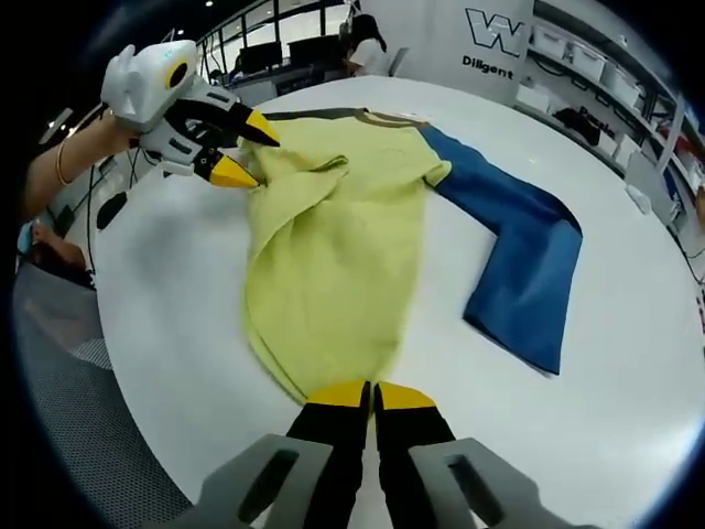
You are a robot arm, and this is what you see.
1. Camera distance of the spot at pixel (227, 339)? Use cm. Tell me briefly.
12.9 cm.
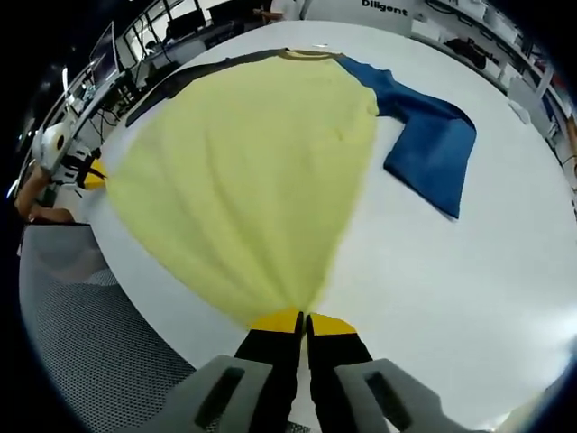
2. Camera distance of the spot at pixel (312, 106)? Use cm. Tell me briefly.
18.3 cm.
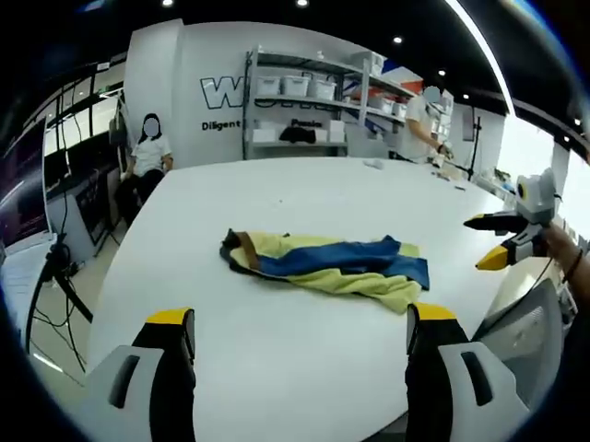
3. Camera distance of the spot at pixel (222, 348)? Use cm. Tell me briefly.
20.2 cm.
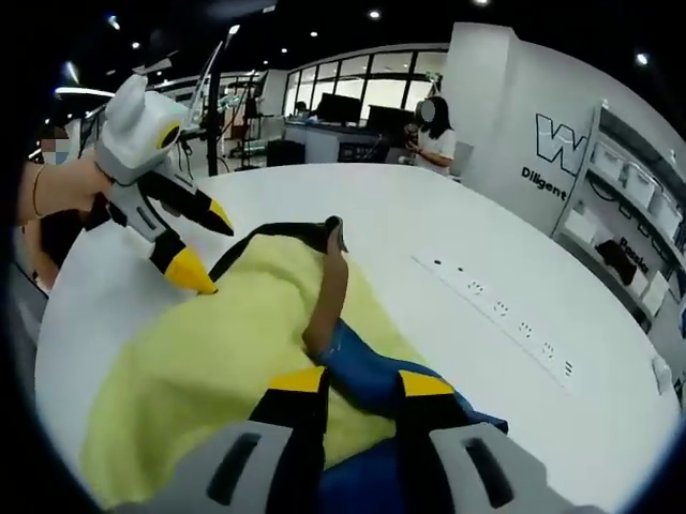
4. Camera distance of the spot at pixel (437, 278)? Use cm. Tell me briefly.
25.2 cm.
